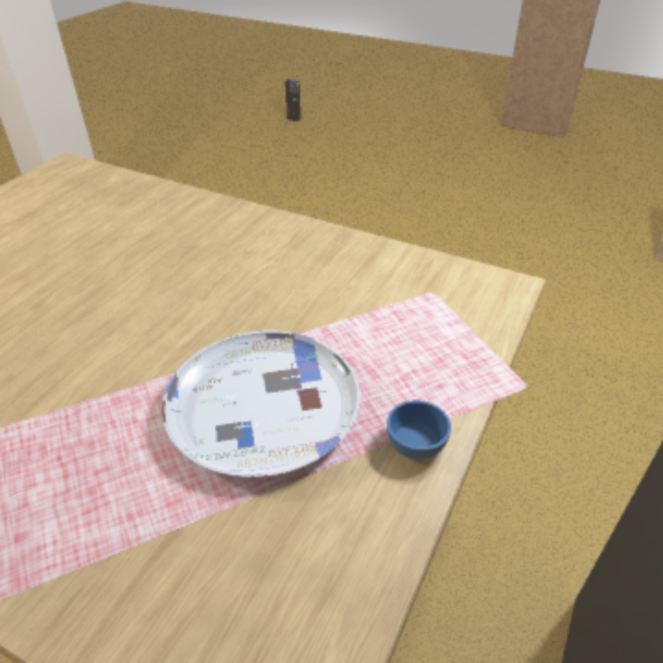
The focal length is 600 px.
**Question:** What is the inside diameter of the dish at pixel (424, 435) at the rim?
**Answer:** Approximately 6.6 cm

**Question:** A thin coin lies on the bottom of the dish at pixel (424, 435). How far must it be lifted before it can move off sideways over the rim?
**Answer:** Approximately 2.9 cm

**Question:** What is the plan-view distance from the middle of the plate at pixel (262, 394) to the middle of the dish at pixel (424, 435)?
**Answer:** Approximately 19.1 cm

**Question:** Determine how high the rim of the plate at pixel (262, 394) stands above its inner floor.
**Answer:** Approximately 1.7 cm

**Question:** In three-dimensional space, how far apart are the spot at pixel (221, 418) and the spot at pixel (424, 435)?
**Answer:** Approximately 24.2 cm

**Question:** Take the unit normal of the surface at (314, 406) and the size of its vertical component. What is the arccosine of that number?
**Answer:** Approximately 0°

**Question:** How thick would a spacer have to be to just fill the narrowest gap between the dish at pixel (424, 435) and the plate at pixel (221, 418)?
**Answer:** Approximately 3.7 cm

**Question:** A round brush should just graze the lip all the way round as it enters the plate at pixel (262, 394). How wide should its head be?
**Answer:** Approximately 23.0 cm

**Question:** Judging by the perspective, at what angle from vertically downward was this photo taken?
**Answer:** Approximately 49°

